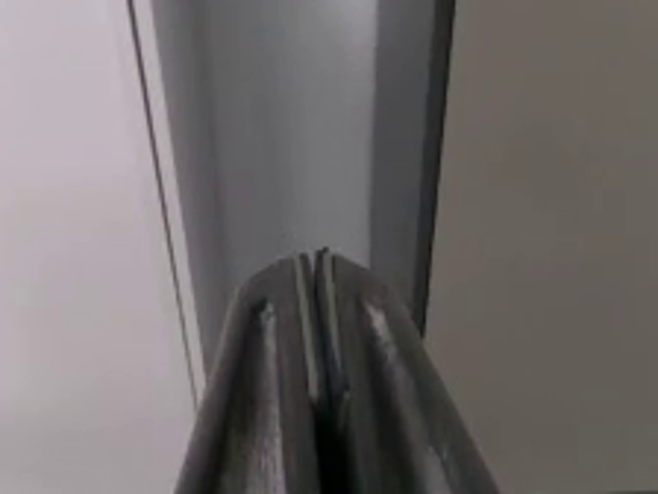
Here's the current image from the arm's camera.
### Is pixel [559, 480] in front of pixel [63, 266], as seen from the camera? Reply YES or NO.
NO.

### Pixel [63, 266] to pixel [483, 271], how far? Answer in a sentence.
A string stretched from pixel [63, 266] to pixel [483, 271] would measure 369 millimeters.

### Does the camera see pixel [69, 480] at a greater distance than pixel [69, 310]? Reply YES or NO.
YES.

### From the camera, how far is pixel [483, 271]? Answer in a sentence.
The estimated depth of pixel [483, 271] from the camera is 871 millimeters.

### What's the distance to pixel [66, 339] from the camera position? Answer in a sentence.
In camera coordinates, pixel [66, 339] has a depth of 888 millimeters.

